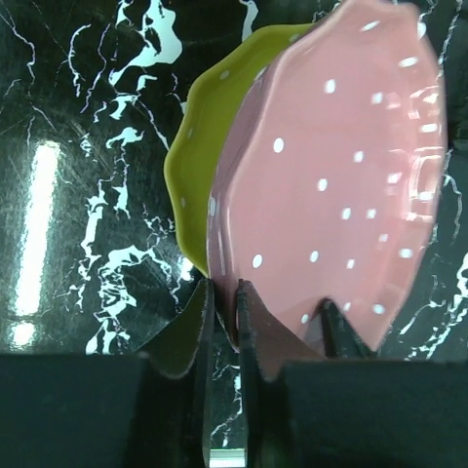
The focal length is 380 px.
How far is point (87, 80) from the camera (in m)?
0.22
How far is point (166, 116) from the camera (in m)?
0.24
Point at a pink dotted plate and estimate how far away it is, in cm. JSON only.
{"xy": [324, 204], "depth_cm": 16.8}
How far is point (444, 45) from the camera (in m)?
0.28
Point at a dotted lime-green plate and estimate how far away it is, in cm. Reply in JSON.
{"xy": [217, 93], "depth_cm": 23.1}
